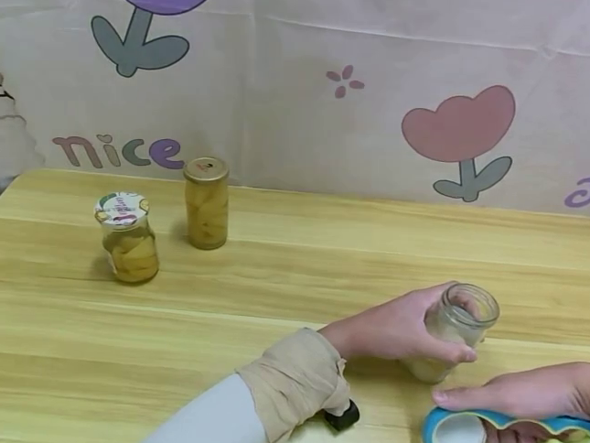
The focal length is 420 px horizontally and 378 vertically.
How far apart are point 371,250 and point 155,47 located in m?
0.42

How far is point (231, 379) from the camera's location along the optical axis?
0.38m

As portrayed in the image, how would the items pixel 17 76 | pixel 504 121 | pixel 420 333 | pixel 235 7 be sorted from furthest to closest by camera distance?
pixel 504 121 → pixel 17 76 → pixel 235 7 → pixel 420 333

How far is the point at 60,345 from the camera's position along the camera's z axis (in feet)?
1.47

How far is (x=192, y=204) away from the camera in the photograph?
53.5 centimetres

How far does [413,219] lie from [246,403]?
42.9 cm

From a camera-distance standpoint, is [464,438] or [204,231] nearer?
[464,438]

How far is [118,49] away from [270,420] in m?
0.50

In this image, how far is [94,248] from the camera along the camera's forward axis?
22.60 inches

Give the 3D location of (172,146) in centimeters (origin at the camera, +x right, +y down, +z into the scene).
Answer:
(-18.9, -12.8, 64.3)

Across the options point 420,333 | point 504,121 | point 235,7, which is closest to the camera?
point 420,333

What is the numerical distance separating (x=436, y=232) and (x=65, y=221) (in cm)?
55.5

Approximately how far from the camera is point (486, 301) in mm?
411

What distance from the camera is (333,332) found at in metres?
0.43

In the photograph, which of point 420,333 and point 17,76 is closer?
point 420,333

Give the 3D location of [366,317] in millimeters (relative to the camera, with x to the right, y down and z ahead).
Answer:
(72, 110, 440)

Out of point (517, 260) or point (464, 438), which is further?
point (517, 260)

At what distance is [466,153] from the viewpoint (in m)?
0.65

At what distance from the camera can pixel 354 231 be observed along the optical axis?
2.115 ft

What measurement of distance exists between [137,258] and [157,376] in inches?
5.97

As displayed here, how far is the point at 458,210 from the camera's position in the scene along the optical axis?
718 mm

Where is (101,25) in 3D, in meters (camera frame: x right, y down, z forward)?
(-0.231, -0.260, 0.492)

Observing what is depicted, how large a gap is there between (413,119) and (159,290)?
42.2cm
